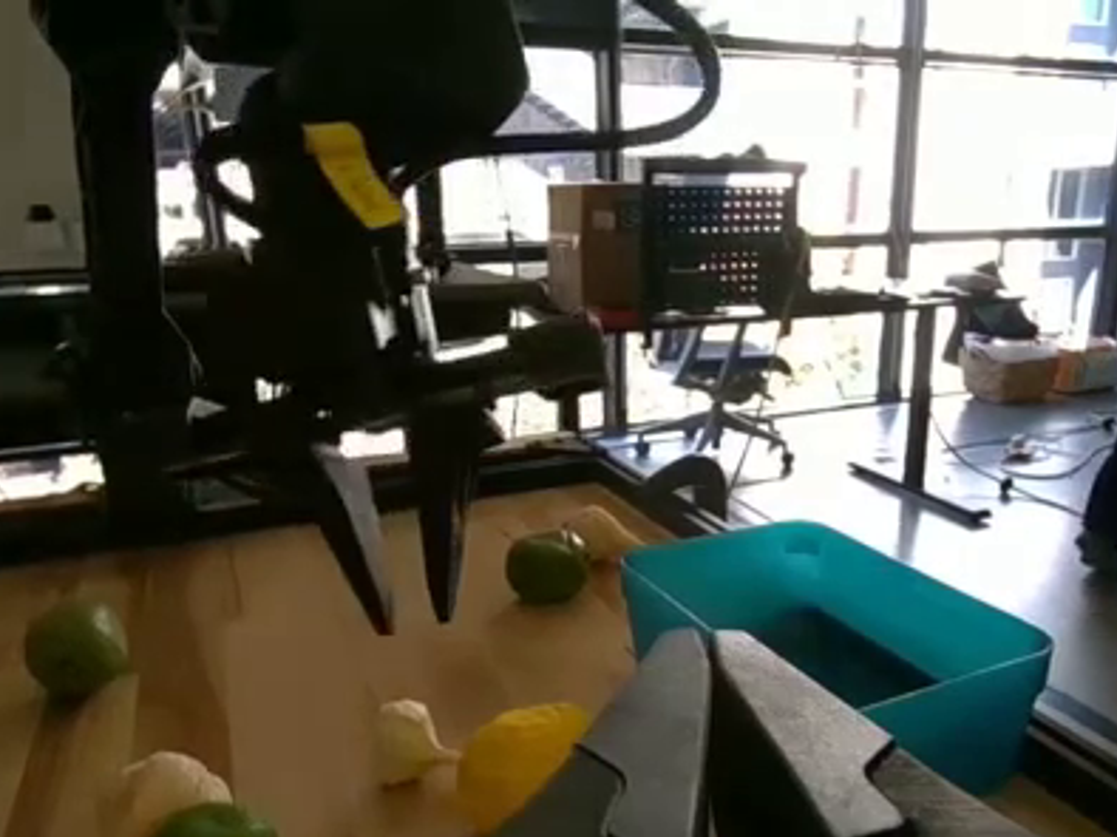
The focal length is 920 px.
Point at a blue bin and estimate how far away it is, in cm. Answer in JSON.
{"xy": [965, 699], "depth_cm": 35.4}
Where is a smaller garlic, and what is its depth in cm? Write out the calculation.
Location: (409, 750)
Opposite edges: (418, 702), (418, 778)
Apparent size = 778 − 702 = 76 px
Actual size ≈ 3.3 cm
Depth = focal length × actual size ÷ apparent size = 920 × 3.3 ÷ 76 = 39.9 cm
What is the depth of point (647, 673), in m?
0.09
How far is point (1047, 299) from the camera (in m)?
4.64
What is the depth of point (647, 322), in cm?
250.4
